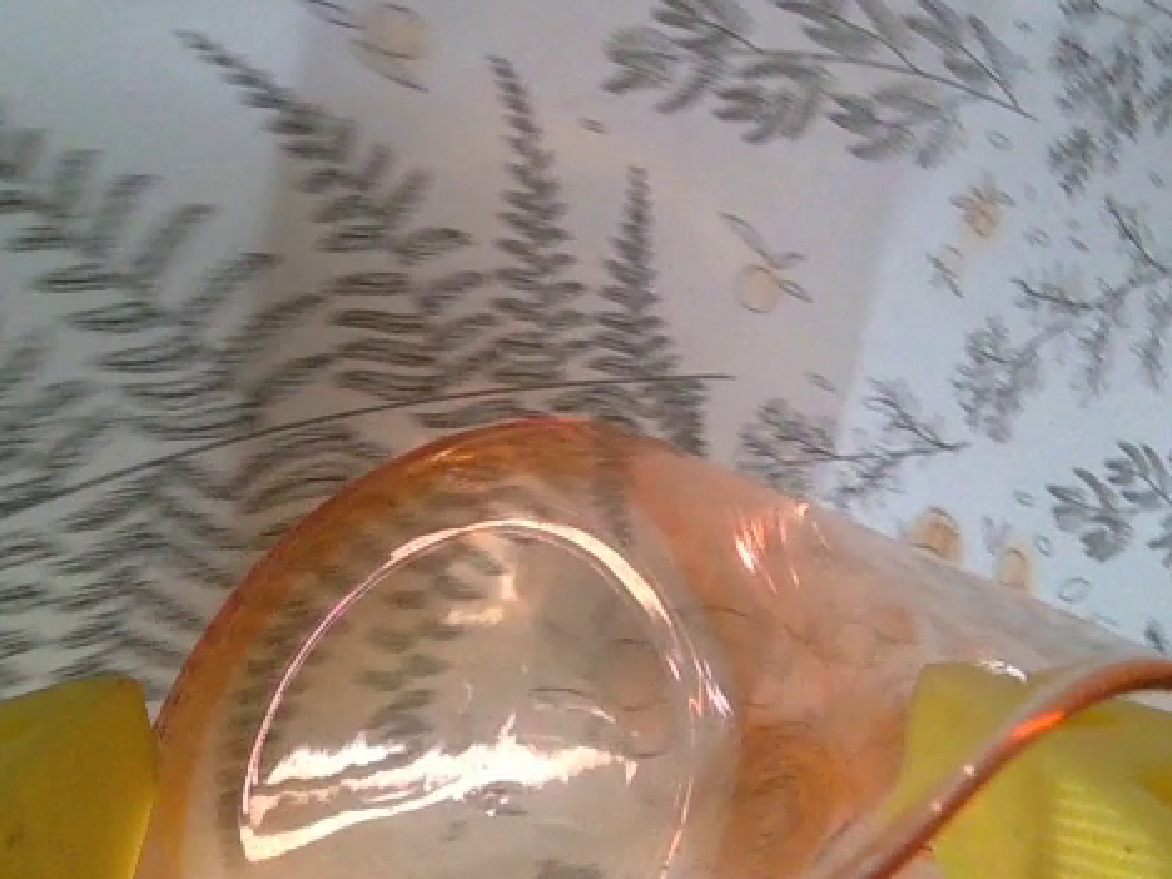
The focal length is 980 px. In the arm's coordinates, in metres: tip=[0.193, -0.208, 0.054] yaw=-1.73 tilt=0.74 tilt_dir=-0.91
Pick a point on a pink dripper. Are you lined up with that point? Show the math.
Pink dripper: pixel (509, 709)
Spot straight below the gripper: (369, 637)
Gap right in the image: about 0.021 m
Gap up in the image: about -0.013 m
Image right, in the arm's axes = (cos(yaw), sin(yaw)) = (cos(-1.73), sin(-1.73)) = (-0.159, -0.987)
Image up, in the arm's axes = (-sin(yaw), cos(yaw)) = (0.987, -0.159)
Move = gap right * image right + gap up * image up = 0.021 * (-0.159, -0.987) + (-0.013) * (0.987, -0.159) = (-0.016, -0.019) m
Target = tip + move = (0.193, -0.208) + (-0.016, -0.019) = (0.177, -0.227) m
Distance to move = sqrt((-0.016)^2 + (-0.019)^2) = 0.025 m
Lined up (within 0.02 m)? 0.025 >= 0.02, so no
